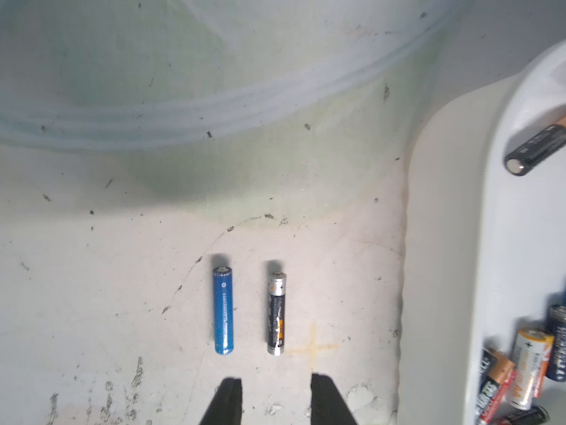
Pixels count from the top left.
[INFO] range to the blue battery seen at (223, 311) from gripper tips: 6.8 cm
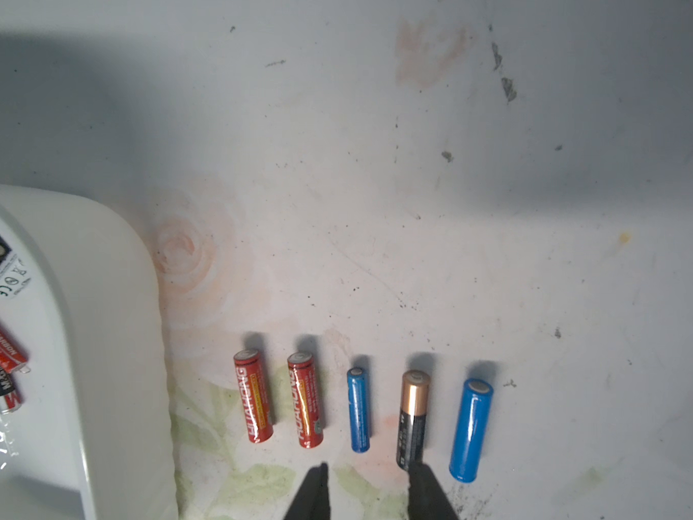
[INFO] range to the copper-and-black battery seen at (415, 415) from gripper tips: 8.0 cm
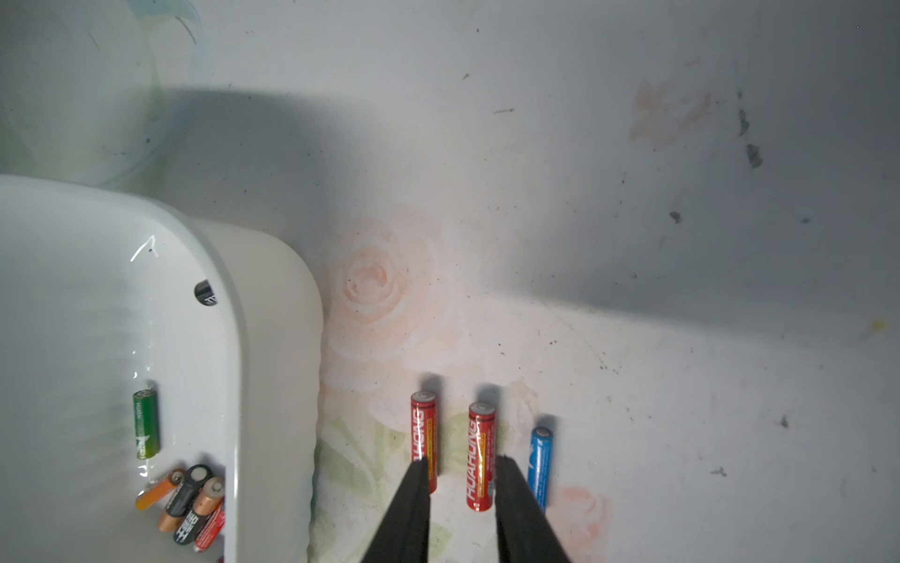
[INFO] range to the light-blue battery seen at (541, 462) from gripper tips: 7.3 cm
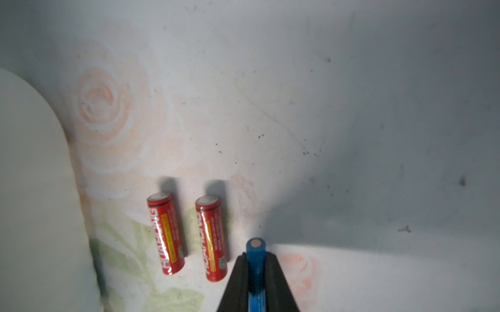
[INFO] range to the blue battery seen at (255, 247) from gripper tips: 1.2 cm
